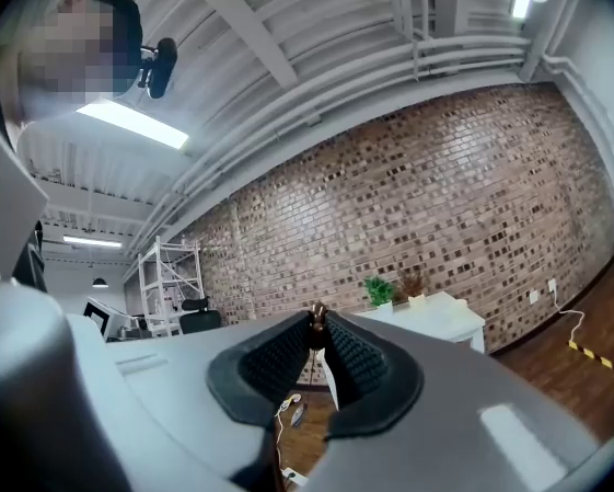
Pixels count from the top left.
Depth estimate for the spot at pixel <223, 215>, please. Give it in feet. The spot at pixel <223, 215> has a depth from the camera of 6.6 ft.
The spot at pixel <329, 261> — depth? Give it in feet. The range from the camera to the spot at pixel <329, 261> is 4.5 ft.
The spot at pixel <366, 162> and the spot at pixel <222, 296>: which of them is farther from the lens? Of the spot at pixel <366, 162> and the spot at pixel <222, 296>, the more remote from the camera is the spot at pixel <222, 296>.
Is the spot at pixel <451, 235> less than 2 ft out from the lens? Nope.
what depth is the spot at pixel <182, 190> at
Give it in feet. The camera sees the spot at pixel <182, 190> at a depth of 6.3 ft.
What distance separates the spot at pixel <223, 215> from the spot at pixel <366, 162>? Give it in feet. The spot at pixel <223, 215> and the spot at pixel <366, 162> are 5.9 ft apart.
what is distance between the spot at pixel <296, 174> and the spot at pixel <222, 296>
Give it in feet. The segment joining the spot at pixel <296, 174> and the spot at pixel <222, 296> has a length of 5.5 ft.
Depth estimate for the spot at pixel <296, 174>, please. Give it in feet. The spot at pixel <296, 174> has a depth from the camera of 5.1 ft.
